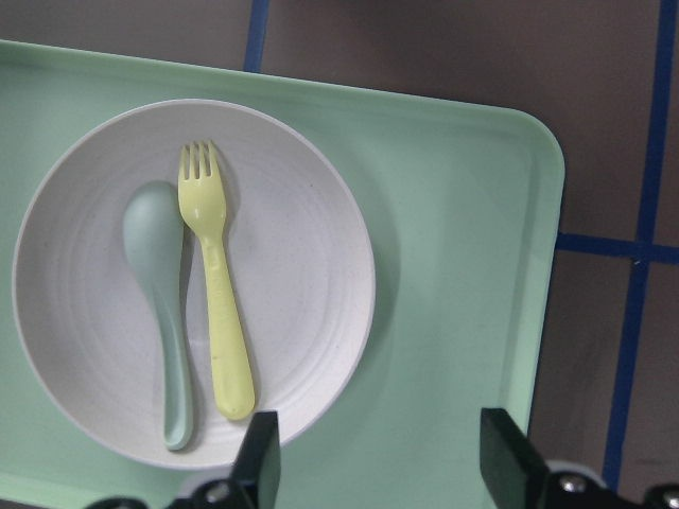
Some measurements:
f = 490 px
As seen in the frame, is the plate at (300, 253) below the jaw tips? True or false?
false
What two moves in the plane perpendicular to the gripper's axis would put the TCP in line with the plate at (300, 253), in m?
left: 0.03 metres; up: 0.05 metres
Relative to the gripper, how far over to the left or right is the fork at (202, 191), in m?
left: 0.08 metres
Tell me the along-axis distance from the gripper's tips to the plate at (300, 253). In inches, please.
roughly 4 inches
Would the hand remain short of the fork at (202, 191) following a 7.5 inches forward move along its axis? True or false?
false
